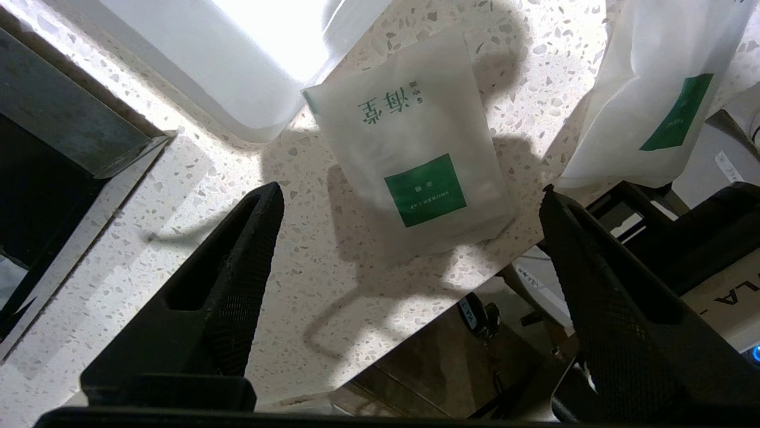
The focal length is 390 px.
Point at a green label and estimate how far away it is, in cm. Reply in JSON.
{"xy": [426, 191], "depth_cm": 16.9}
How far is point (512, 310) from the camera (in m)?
1.275
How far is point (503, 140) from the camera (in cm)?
17.3
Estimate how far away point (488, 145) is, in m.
0.164
